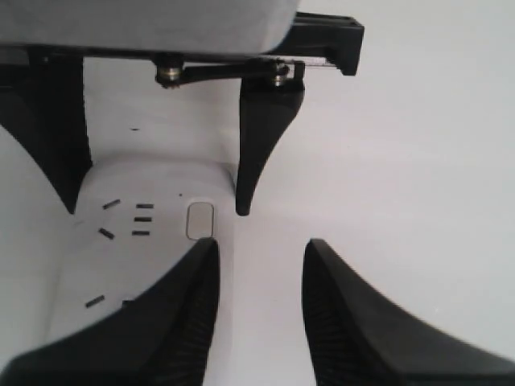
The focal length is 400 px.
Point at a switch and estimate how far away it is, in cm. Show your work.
Location: (199, 221)
Edges: (187, 221), (213, 221)
Size in pixels = 213 - 187 = 26 px
Actual size: about 1.2 cm
Depth = focal length * actual size / size in pixels = 400 * 1.2 / 26 = 18.5 cm
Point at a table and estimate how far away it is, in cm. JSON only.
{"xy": [418, 161], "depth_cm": 24.0}
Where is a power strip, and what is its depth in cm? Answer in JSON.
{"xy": [137, 257], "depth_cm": 17.1}
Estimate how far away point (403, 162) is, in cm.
23.9
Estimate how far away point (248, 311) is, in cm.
19.1
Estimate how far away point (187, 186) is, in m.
0.188
